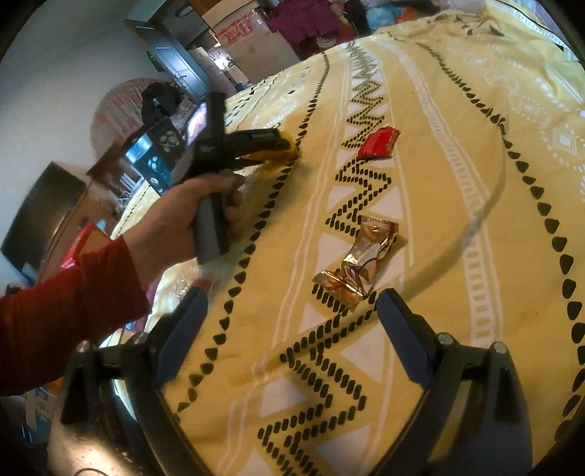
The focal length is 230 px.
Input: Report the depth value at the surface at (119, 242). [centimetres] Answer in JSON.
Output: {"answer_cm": 19.3}
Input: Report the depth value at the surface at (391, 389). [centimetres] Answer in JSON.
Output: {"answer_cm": 10.7}
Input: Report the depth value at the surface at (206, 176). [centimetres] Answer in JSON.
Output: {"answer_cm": 24.3}
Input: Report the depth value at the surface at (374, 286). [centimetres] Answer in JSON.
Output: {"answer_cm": 15.8}
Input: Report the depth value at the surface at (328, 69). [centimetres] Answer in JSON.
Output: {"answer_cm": 59.2}
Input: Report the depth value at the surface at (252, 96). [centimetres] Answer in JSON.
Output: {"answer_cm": 82.4}
